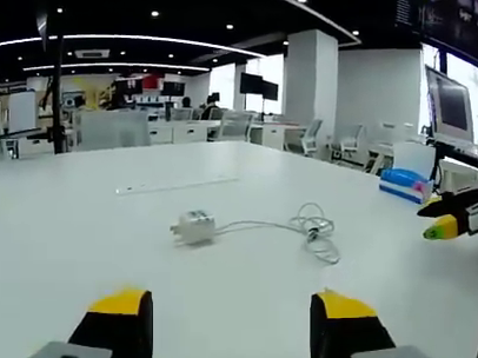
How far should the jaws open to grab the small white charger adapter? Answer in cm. about 5.6 cm
